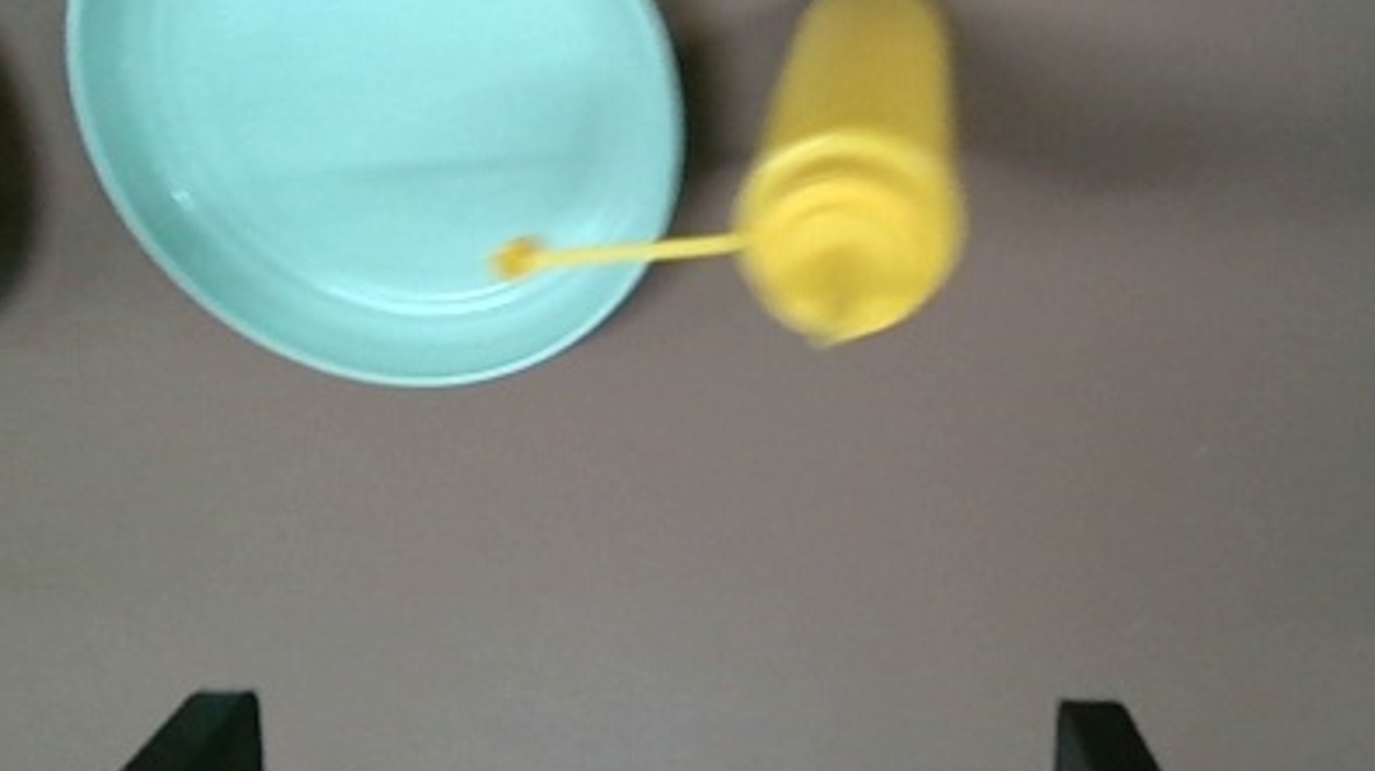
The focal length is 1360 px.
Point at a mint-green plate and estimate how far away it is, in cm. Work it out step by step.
Position in the image: (371, 57)
Edges: (71, 85), (675, 85)
Apparent size = 675 - 71 = 604 px
Physical size: about 19.6 cm
Distance from the camera = focal length * physical size / apparent size = 1360 * 19.6 / 604 = 44.1 cm
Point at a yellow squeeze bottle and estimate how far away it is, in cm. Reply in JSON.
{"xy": [842, 242], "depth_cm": 28.4}
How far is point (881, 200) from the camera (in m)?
0.285
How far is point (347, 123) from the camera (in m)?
0.450
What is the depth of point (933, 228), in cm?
29.1
